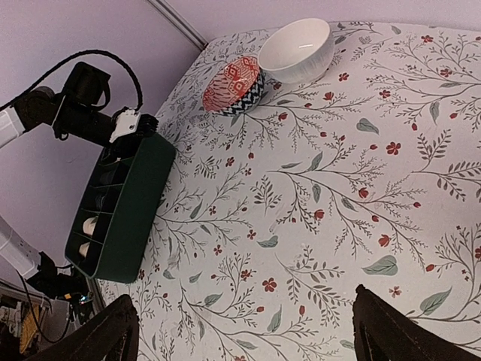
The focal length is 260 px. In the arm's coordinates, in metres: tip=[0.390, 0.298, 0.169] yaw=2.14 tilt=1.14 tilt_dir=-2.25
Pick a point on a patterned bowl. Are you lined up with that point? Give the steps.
Patterned bowl: pixel (239, 99)
Going straight down, the gripper lands at: (345, 313)
Gap right in the picture ≈ -0.072 m
Gap up in the picture ≈ 0.285 m
Picture right, in the arm's axes = (cos(yaw), sin(yaw)) = (cos(2.14), sin(2.14)) = (-0.539, 0.842)
Picture up, in the arm's axes = (-sin(yaw), cos(yaw)) = (-0.842, -0.539)
Move = gap right × picture right + gap up × picture up = -0.072 × (-0.539, 0.842) + 0.285 × (-0.842, -0.539) = (-0.201, -0.214) m
Goal = tip + move = (0.390, 0.298) + (-0.201, -0.214) = (0.189, 0.084) m
Length of the move = √((-0.201)² + (-0.214)²) = 0.294 m
Lined up (within 0.02 m)? 0.294 ≥ 0.02, so no
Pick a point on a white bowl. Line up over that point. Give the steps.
White bowl: pixel (291, 45)
Going straight down, the gripper lands at: (345, 313)
Gap right in the picture ≈ 0.023 m (measured parallel to the ground, though from here the point appears left of the landing spot)
Gap up in the picture ≈ 0.375 m
Picture right, in the arm's axes = (cos(yaw), sin(yaw)) = (cos(2.14), sin(2.14)) = (-0.539, 0.842)
Picture up, in the arm's axes = (-sin(yaw), cos(yaw)) = (-0.842, -0.539)
Move = gap right × picture right + gap up × picture up = 0.023 × (-0.539, 0.842) + 0.375 × (-0.842, -0.539) = (-0.328, -0.183) m
Goal = tip + move = (0.390, 0.298) + (-0.328, -0.183) = (0.062, 0.115) m
Length of the move = √((-0.328)² + (-0.183)²) = 0.376 m
Lined up before the move (within 0.02 m)? 0.376 ≥ 0.02, so no
